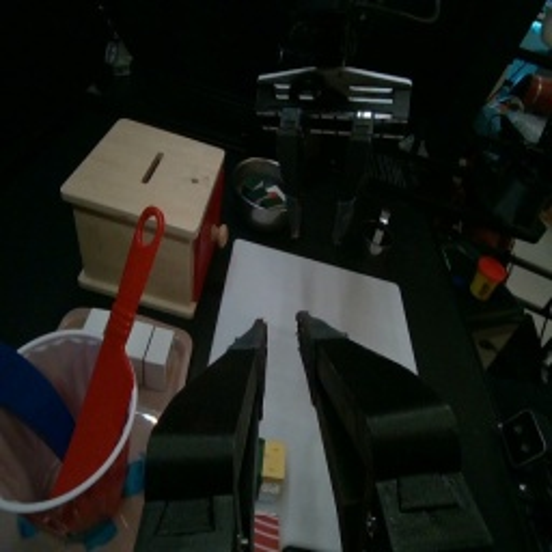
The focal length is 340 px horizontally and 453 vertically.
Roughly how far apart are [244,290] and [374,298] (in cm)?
16.4

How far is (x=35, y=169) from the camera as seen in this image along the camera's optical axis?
17.17 inches

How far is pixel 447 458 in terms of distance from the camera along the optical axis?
0.07 metres

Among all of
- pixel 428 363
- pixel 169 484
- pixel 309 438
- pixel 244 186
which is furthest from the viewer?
pixel 244 186

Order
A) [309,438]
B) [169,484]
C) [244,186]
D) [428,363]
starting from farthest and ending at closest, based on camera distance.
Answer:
[244,186] > [428,363] > [309,438] > [169,484]

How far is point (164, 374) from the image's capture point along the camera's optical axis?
0.985ft

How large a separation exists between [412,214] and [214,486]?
548 mm

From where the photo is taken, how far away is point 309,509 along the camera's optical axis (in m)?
0.28

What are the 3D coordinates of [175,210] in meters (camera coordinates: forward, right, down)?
(0.317, -0.095, -0.048)

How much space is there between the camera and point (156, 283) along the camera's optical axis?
346 mm

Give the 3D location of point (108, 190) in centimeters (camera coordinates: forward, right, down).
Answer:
(31.2, -15.6, -6.1)

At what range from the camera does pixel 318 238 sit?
0.47m

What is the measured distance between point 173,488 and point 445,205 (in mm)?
609

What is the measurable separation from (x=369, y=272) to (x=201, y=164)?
9.43 inches

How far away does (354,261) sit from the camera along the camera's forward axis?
1.505 feet

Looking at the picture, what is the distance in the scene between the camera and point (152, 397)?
30.2 centimetres

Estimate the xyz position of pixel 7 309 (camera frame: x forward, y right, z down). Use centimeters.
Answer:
(32.3, -26.1, 2.2)

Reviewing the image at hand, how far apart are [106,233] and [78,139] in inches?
9.34

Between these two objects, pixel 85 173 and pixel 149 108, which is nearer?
pixel 85 173

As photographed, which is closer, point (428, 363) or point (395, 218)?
point (428, 363)

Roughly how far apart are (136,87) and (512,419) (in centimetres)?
66.7

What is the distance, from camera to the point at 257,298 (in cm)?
39.0
